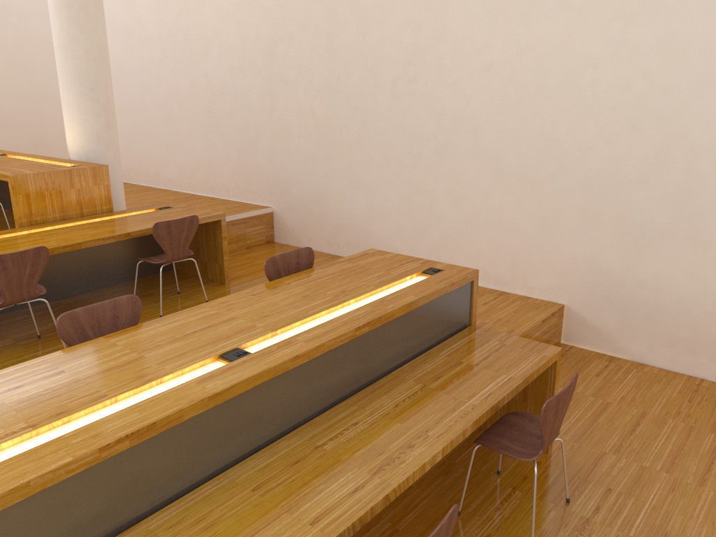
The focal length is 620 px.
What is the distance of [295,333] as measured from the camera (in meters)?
2.65

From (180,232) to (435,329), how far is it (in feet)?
7.01

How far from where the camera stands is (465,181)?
499 cm

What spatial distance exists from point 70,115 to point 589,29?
4.15 meters

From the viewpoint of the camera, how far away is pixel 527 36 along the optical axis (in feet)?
14.5

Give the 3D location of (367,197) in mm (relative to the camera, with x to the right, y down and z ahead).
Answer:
(86, -648, 5665)

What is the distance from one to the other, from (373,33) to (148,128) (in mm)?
3568

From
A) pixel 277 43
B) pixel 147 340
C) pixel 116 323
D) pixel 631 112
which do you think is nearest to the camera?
pixel 147 340

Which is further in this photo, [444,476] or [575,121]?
[575,121]

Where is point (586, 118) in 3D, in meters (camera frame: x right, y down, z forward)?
(1.58, -1.04, 4.29)

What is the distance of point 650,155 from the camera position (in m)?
4.09

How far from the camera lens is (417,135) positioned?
5178mm

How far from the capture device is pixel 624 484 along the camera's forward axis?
3.09 metres

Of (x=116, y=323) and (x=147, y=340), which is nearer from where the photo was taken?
(x=147, y=340)

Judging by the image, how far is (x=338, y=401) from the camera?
2.67 metres

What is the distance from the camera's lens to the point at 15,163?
16.7ft

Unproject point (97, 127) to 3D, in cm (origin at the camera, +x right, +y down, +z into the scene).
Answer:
(-224, -121, 532)

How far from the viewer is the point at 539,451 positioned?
2.69m

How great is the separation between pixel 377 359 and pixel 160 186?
18.5ft

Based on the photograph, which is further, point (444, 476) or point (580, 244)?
point (580, 244)

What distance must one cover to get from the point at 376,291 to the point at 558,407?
3.40 feet

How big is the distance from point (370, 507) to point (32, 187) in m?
3.80

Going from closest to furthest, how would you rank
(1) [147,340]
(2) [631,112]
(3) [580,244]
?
1. (1) [147,340]
2. (2) [631,112]
3. (3) [580,244]
